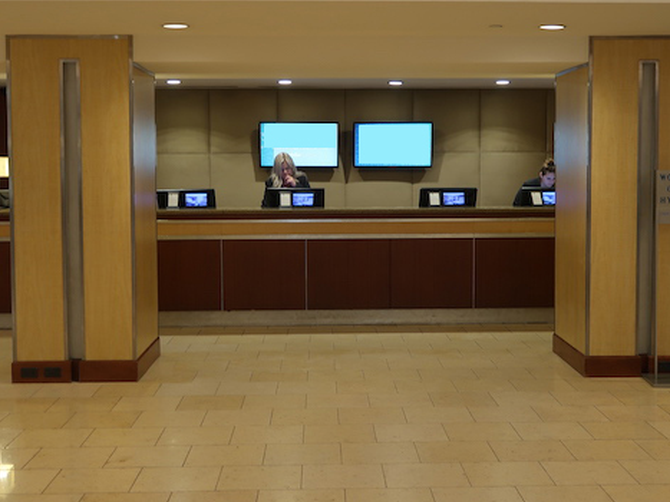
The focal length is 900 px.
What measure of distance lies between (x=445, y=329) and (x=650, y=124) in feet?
10.8

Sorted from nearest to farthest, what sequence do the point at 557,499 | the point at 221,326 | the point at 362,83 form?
the point at 557,499 → the point at 221,326 → the point at 362,83

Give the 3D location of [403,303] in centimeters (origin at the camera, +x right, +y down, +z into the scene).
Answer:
(73, 55, 958)

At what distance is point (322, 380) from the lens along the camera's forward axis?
7.17 metres

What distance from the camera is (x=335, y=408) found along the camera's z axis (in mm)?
6361

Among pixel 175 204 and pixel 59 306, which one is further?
pixel 175 204

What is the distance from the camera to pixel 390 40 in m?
7.37

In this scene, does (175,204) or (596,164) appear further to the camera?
(175,204)

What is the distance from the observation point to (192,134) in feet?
45.6

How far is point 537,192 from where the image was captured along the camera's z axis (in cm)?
1008

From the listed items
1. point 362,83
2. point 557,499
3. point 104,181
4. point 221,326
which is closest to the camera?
point 557,499

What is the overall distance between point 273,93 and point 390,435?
8966mm

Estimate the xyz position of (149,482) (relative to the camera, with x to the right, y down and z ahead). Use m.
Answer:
(-0.99, 1.24, 4.93)

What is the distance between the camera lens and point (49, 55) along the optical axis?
6793mm

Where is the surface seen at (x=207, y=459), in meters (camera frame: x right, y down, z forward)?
(-0.74, 1.21, 5.29)

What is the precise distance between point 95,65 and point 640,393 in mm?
4740

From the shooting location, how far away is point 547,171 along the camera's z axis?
10.8 m

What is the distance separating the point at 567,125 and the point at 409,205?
6675 mm

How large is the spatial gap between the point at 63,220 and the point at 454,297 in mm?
4321

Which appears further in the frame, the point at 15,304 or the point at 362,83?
the point at 362,83

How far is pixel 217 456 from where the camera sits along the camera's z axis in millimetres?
5333

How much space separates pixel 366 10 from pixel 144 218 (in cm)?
273

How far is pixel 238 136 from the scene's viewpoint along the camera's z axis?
1391 cm
